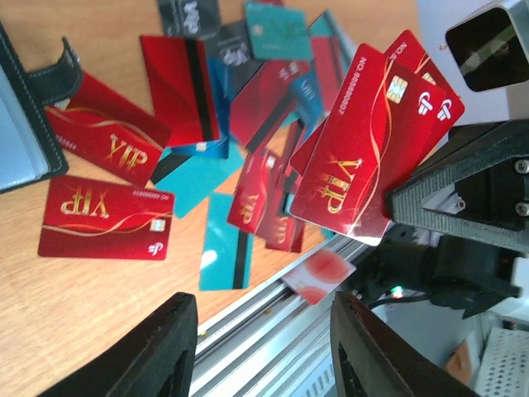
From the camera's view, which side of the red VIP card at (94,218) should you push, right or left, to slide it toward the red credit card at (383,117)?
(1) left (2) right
(1) left
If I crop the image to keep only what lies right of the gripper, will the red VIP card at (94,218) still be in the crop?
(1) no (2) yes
(1) no
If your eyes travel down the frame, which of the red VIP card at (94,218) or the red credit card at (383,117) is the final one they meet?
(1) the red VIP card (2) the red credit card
(1) the red VIP card
